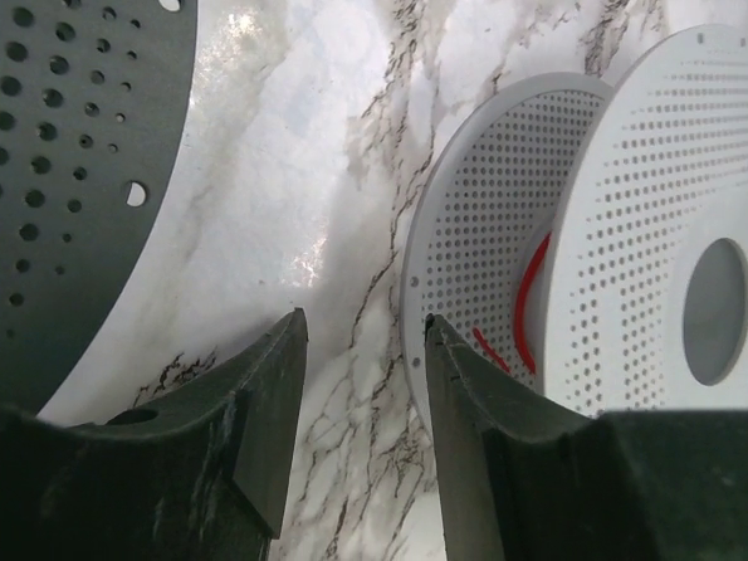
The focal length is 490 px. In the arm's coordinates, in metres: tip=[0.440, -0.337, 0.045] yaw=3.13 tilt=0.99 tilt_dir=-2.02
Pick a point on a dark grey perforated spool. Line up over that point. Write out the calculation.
Dark grey perforated spool: at (88, 57)
Where the gripper would land: (335, 319)
Gap right in the image: about -0.071 m
Gap up in the image: about 0.072 m
Image right, in the arm's axes = (cos(yaw), sin(yaw)) = (cos(3.13), sin(3.13)) = (-1.000, 0.012)
Image up, in the arm's axes = (-sin(yaw), cos(yaw)) = (-0.012, -1.000)
Move = gap right * image right + gap up * image up = -0.071 * (-1.000, 0.012) + 0.072 * (-0.012, -1.000) = (0.070, -0.073) m
Target = tip + move = (0.440, -0.337) + (0.070, -0.073) = (0.510, -0.410) m
Distance to move = sqrt(0.070^2 + (-0.073)^2) = 0.101 m
Already lined up (within 0.02 m)? 0.101 >= 0.02, so no
